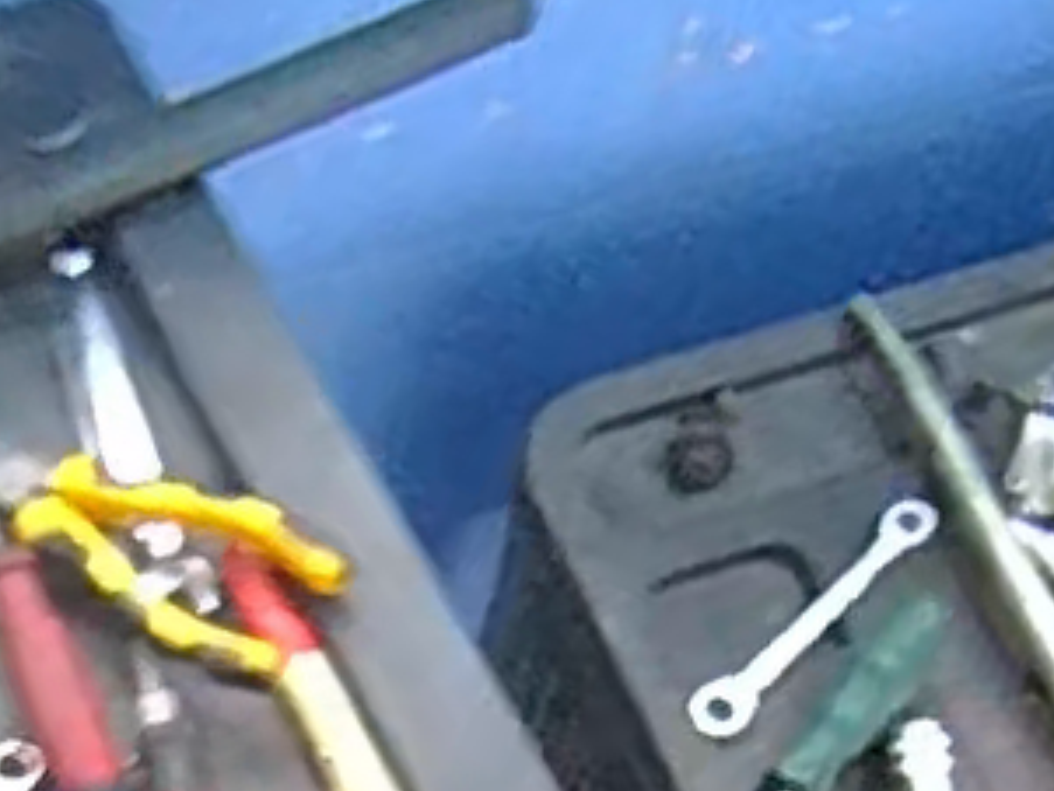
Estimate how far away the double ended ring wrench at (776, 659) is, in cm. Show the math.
Edges: (696, 732), (934, 506)
Physical span across the line of sight ≈ 12.8 cm
Span in the image = √((934 − 696)² + (732 − 506)²) = 328 px
Focal length ≈ 2050 px
Depth = focal length × physical span ÷ span in the image = 2050 × 12.8 ÷ 328 = 80.0 cm
